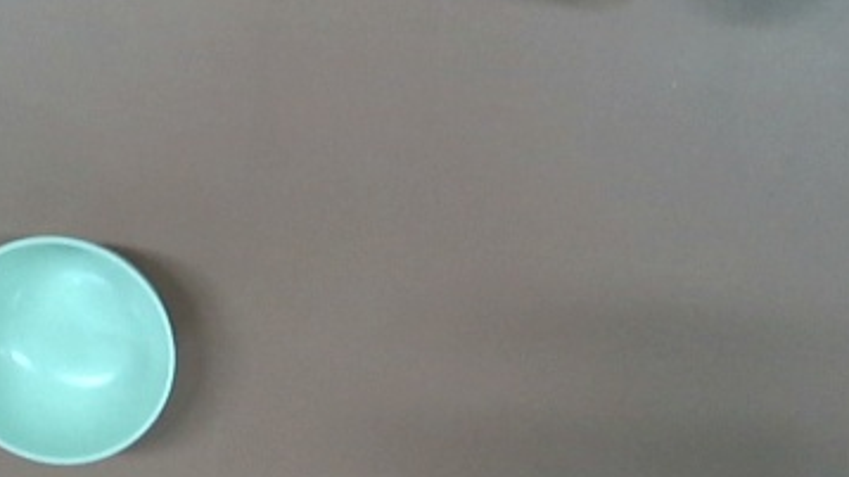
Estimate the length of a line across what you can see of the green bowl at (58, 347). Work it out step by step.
Real span ≈ 13.3 cm
Edge pixels: (56, 238), (56, 463)
Apparent span = 463 − 238 = 225 px
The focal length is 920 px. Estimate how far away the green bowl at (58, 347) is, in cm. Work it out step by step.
Depth = focal length × real span ÷ apparent span = 920 × 13.3 ÷ 225 = 54.4 cm
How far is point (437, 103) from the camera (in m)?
0.539
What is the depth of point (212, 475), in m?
0.593
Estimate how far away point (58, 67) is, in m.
0.541
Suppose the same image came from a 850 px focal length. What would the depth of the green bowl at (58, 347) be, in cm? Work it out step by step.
Depth = focal length × real span ÷ apparent span = 850 × 13.3 ÷ 225 = 50.2 cm
